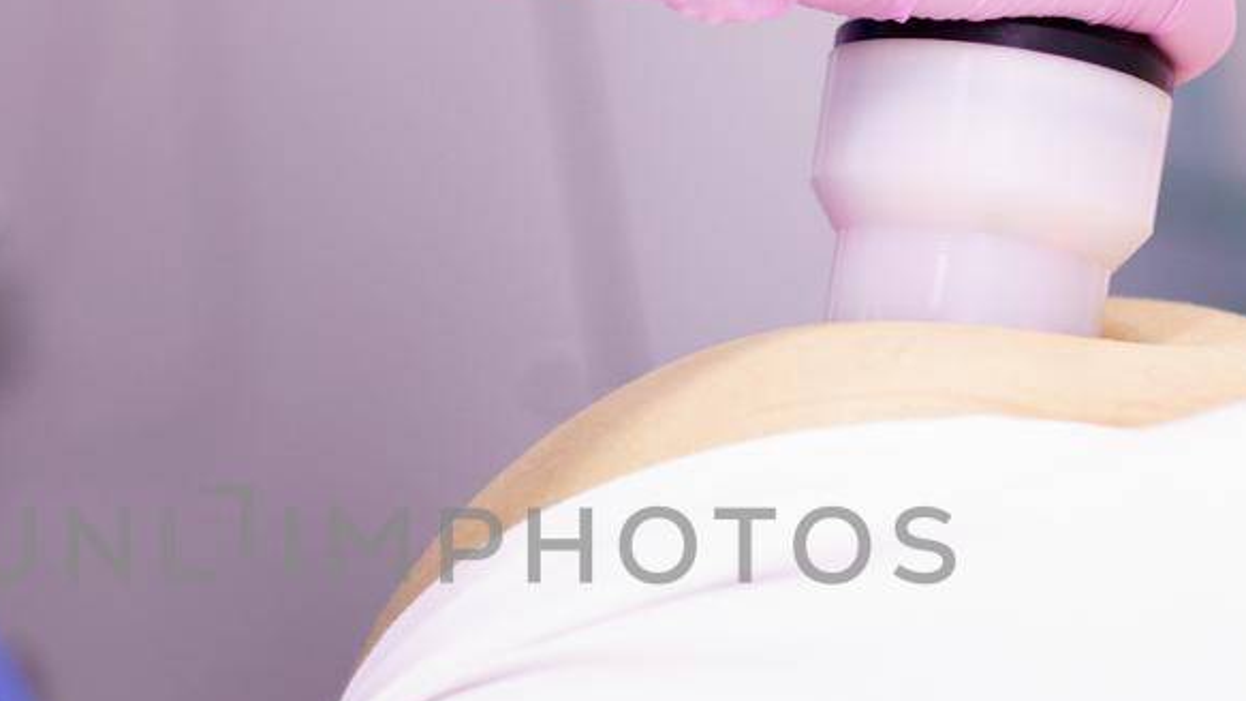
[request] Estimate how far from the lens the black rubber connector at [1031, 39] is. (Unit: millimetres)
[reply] 866 millimetres
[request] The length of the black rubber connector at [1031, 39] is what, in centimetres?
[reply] 6.9 centimetres
